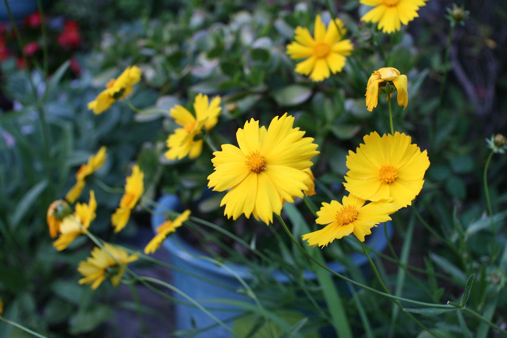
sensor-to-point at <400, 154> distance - 31.1 centimeters
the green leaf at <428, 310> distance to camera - 31.6 centimeters
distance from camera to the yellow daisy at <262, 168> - 31.1 centimeters
